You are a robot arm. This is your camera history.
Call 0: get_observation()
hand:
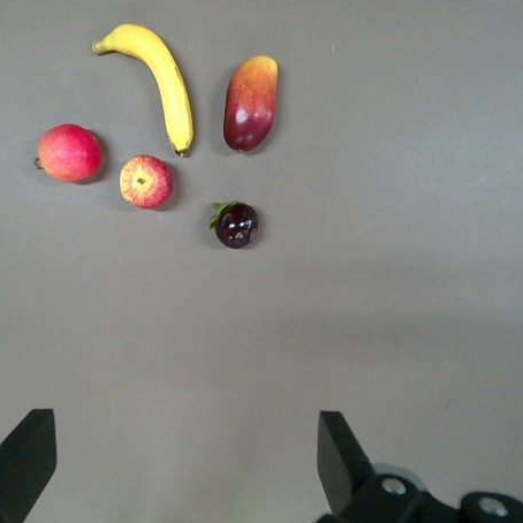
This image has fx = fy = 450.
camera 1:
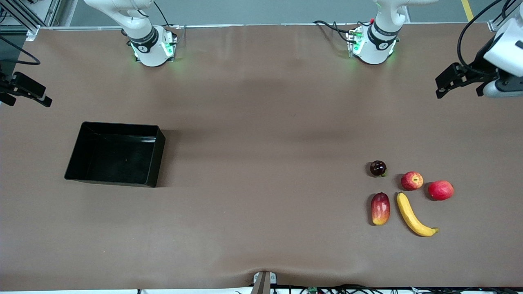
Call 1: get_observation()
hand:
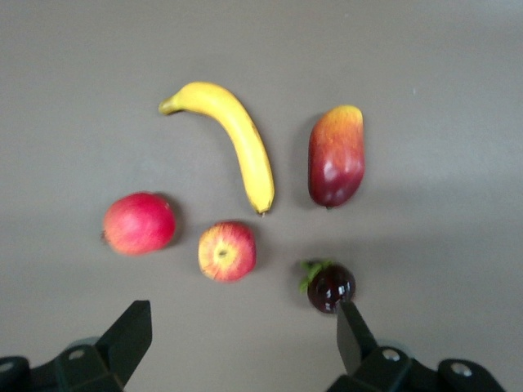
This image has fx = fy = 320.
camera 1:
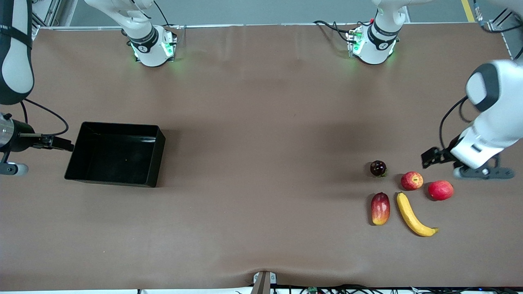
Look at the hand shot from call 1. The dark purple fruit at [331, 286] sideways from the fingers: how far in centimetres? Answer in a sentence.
To be in line with the dark purple fruit at [331, 286], the fingertips should slide 8.7 cm right.
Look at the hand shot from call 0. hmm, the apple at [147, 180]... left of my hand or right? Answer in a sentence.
With the gripper as reference, the apple at [147, 180] sits to the left.
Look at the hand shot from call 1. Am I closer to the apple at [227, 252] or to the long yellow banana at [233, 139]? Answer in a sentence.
Of the apple at [227, 252] and the long yellow banana at [233, 139], the manipulator's fingertips sit nearer to the apple.
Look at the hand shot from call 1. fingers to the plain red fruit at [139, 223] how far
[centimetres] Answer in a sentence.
From the fingertips, the distance to the plain red fruit at [139, 223] comes to 22.8 cm.
